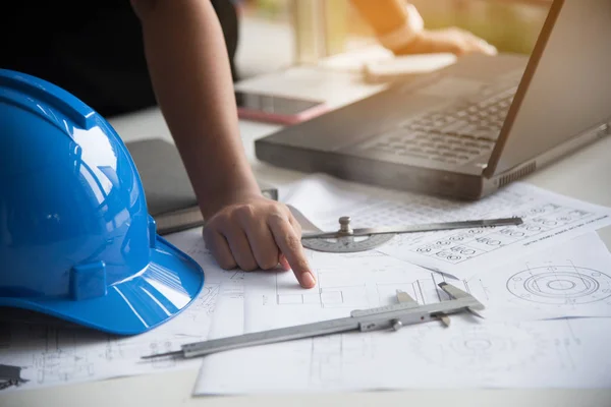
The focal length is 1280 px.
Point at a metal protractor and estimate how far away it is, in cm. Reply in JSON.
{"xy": [385, 233], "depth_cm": 97.9}
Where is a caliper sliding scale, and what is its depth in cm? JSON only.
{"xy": [347, 323], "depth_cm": 83.2}
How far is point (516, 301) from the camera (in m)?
0.858
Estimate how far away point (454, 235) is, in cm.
97.1
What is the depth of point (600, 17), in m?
1.032
